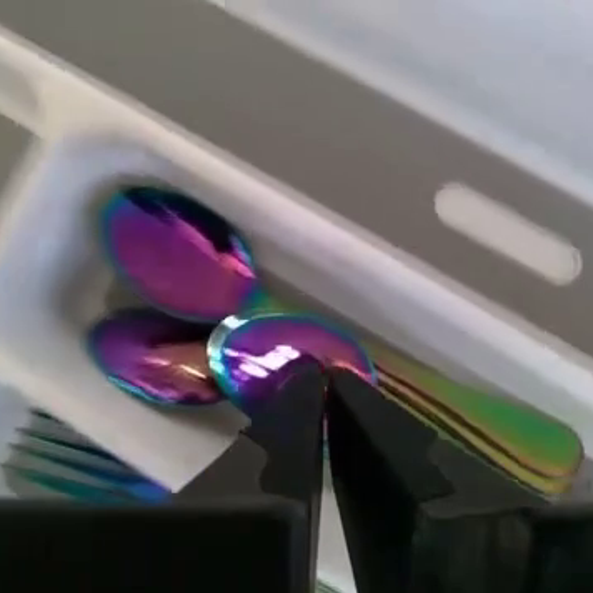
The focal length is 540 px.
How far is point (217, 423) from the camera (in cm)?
13.5
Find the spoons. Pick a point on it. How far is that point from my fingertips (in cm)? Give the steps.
Where the fingertips would meet: at (327, 390), depth ≈ 10.9 cm
Spoons: at (182, 284), depth ≈ 12.8 cm
Ahead = object depth − fingertip depth = 12.8 − 10.9 = 1.9 cm
Right of the fingertips ≈ -3.2 cm
Down from the fingertips ≈ -2.2 cm
Total distance = √(ahead² + right² + down²) = √(1.9² + (-3.2)² + (-2.2)²) = 4.3 cm
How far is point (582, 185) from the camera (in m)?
0.142
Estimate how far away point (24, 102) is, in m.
0.151
